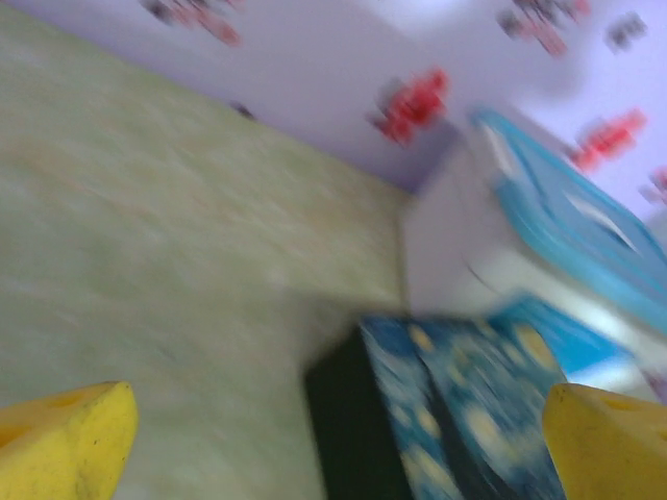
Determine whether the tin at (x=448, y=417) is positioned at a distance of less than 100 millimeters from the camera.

Nope

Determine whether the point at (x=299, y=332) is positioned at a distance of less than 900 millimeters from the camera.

Yep

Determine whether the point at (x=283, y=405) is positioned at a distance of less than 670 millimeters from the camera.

Yep

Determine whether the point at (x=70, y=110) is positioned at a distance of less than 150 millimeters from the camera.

Nope

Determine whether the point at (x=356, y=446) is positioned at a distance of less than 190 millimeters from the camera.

Nope

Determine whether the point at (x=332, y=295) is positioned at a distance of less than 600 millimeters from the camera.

Yep

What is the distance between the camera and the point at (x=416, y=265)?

476 millimeters

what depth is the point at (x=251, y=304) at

352 millimeters

